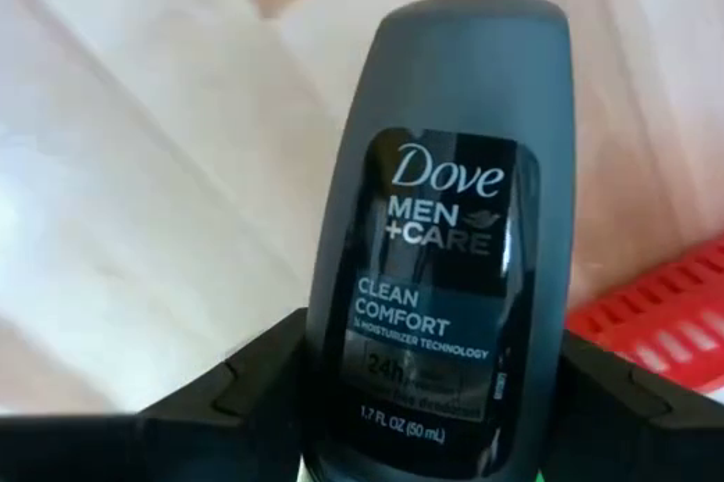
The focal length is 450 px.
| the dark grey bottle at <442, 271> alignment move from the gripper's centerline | Right 0.0 centimeters and up 2.9 centimeters |
